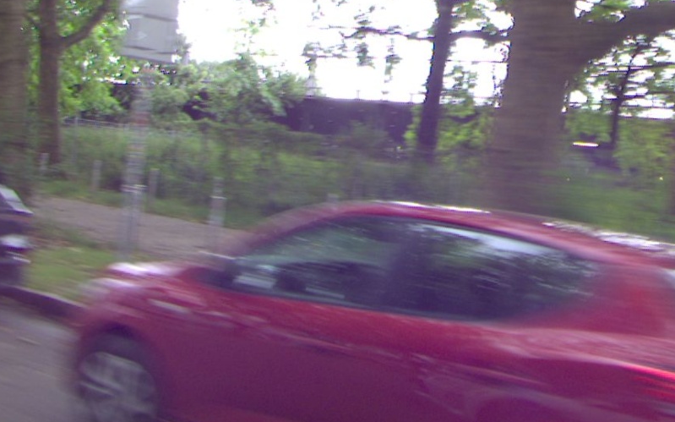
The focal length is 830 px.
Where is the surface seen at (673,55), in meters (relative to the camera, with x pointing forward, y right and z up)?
(22.78, 9.67, 4.31)

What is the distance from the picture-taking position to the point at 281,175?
74.7ft

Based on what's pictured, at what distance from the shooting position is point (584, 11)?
6829mm

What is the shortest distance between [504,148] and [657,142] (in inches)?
837

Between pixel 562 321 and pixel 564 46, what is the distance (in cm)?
404

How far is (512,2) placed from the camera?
22.6ft

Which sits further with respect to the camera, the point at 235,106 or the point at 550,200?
the point at 235,106

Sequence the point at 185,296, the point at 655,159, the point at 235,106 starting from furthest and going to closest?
the point at 235,106, the point at 655,159, the point at 185,296

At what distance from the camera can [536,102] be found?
21.9 feet

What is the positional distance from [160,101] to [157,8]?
39.0 metres

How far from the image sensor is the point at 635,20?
275 inches

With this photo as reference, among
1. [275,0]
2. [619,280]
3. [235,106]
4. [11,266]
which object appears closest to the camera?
[619,280]

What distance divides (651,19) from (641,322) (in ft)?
15.8

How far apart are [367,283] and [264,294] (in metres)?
0.61

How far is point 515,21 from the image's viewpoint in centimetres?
678

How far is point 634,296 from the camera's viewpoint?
306 cm

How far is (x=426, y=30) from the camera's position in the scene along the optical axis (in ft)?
89.4

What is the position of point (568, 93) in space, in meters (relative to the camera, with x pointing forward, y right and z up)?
(6.73, 1.93, 0.94)

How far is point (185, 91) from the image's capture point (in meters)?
48.8

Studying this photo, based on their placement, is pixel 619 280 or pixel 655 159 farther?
pixel 655 159

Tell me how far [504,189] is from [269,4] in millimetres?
24754

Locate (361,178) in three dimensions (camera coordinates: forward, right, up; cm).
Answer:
(1827, 56, 68)

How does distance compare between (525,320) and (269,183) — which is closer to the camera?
(525,320)
